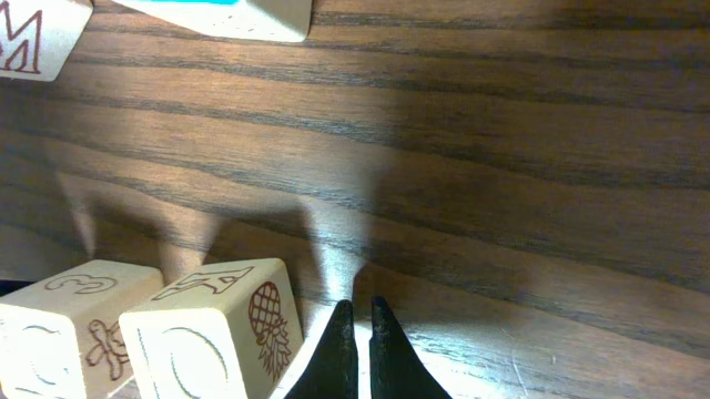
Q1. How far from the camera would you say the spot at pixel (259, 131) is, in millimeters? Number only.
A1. 97

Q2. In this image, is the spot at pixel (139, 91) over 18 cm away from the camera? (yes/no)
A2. No.

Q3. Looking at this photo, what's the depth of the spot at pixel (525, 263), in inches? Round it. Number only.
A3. 3

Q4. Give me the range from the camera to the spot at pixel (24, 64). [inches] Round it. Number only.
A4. 4

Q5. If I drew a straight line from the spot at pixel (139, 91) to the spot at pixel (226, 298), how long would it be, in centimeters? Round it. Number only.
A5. 7

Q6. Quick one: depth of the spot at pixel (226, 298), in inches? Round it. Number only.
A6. 3

